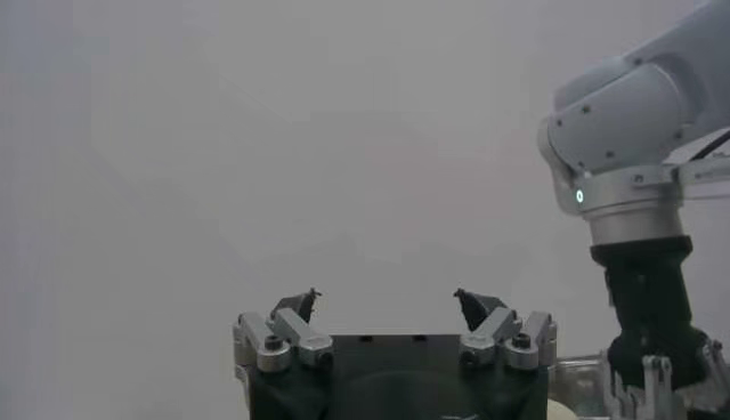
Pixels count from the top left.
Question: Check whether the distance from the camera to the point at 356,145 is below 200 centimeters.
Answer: Yes.

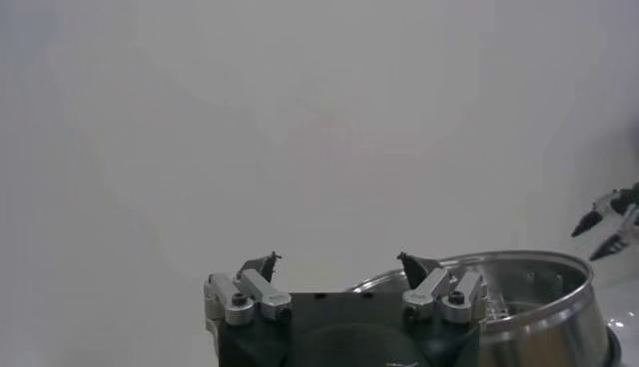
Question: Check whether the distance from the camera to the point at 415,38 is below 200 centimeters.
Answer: Yes.

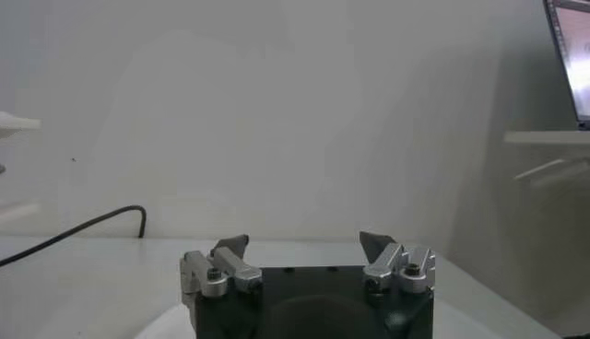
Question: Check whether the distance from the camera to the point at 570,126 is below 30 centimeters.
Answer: No.

